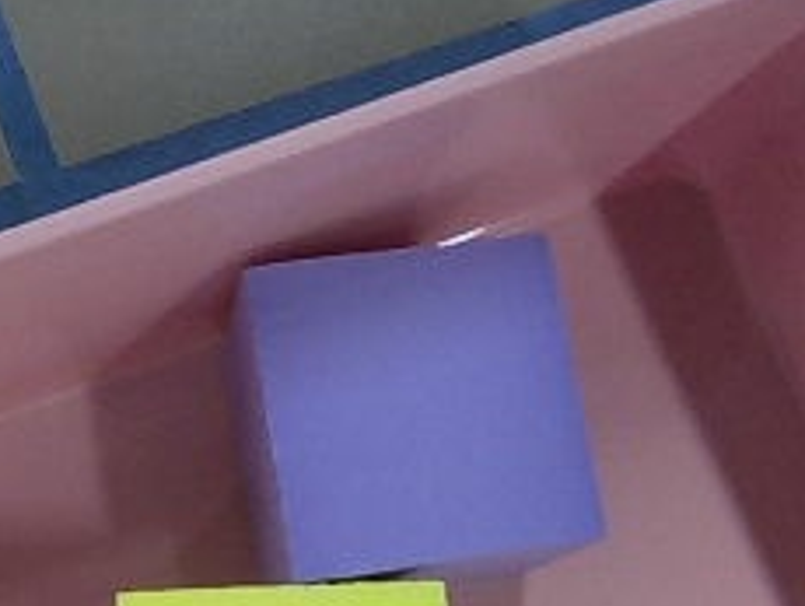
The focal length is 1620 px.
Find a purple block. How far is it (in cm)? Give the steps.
Pixel: (407, 373)
Opposite edges: (397, 249), (434, 573)
Apparent span = √((434 - 397)² + (573 - 249)²) = 326 px
Real span ≈ 6.2 cm
Distance from the camera = focal length × real span / apparent span = 1620 × 6.2 / 326 = 30.8 cm
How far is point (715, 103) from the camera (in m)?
0.343
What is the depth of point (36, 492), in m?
0.360
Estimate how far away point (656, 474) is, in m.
0.372
